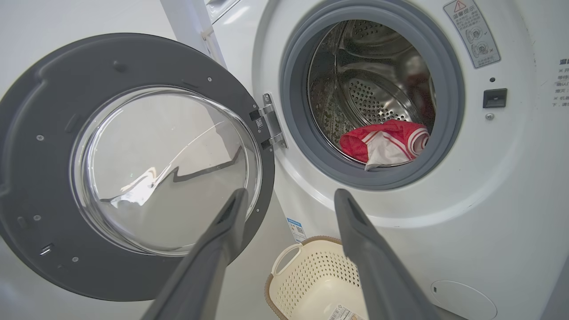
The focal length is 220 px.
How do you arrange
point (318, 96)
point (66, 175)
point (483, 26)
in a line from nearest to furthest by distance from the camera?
point (483, 26), point (66, 175), point (318, 96)

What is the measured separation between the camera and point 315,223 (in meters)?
0.563

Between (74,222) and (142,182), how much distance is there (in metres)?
0.100

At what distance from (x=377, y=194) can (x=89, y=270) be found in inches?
18.21

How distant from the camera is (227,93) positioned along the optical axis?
16.49 inches

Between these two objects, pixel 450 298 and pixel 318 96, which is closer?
pixel 450 298

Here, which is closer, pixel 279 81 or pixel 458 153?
pixel 458 153

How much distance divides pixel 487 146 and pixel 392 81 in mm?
361

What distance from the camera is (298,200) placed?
1.863ft

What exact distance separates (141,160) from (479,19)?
472mm

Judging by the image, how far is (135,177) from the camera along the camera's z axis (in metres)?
0.339

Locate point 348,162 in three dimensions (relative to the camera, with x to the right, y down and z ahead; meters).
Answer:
(0.146, 0.010, 0.489)

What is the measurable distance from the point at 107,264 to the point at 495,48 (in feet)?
1.752

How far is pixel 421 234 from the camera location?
1.174 feet

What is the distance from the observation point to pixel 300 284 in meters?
0.530

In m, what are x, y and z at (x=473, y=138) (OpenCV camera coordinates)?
(0.236, -0.025, 0.260)

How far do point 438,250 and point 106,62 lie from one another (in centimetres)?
57.3

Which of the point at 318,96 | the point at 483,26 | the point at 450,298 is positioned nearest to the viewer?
the point at 483,26

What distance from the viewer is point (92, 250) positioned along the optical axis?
278 millimetres

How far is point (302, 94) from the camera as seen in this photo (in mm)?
456

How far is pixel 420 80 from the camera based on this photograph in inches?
20.46

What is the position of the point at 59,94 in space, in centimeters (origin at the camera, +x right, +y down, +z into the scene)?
(-27.4, -7.8, 25.0)

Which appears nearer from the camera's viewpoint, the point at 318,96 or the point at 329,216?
the point at 329,216
